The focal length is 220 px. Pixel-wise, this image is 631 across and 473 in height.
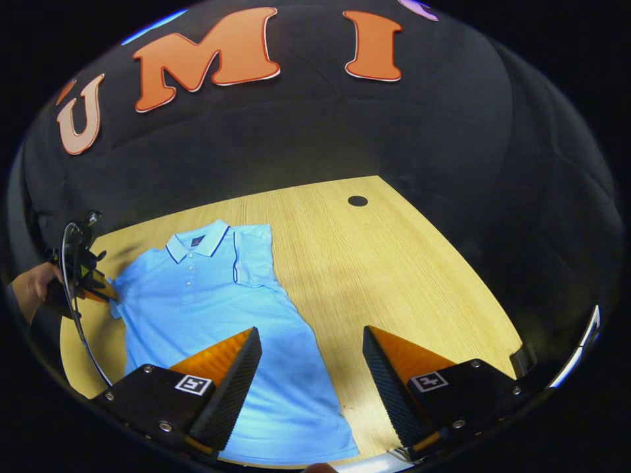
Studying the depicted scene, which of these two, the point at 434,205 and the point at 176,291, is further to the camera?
the point at 434,205

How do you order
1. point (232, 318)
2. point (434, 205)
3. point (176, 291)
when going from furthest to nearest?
point (434, 205), point (176, 291), point (232, 318)

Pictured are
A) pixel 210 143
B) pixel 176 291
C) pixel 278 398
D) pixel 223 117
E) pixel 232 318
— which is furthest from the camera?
pixel 210 143

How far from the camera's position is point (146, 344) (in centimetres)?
22.2

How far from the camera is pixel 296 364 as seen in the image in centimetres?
22.9

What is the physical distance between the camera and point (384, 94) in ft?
1.304

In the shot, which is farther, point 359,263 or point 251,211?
point 251,211

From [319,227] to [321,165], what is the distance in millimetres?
225

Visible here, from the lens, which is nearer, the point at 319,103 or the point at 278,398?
the point at 278,398

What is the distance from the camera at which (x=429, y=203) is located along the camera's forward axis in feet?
2.202

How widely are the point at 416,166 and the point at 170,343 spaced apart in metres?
0.809

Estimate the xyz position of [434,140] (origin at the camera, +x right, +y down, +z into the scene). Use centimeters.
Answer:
(36.9, -33.8, 51.4)

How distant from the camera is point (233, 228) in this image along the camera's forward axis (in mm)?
465

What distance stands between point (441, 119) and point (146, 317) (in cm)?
90.9

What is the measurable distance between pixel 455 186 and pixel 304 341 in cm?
71.0

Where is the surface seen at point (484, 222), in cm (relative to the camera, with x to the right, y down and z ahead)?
(65.0, -6.7, 62.1)

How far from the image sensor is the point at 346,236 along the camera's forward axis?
16.96 inches

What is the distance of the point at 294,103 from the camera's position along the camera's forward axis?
391mm

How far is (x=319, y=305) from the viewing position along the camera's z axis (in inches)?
12.06

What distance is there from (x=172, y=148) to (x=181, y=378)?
55.0cm

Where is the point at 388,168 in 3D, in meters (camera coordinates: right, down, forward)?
(0.231, -0.242, 0.603)

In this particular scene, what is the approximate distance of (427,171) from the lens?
0.609 meters

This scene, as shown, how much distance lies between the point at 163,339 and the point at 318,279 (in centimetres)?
29.5
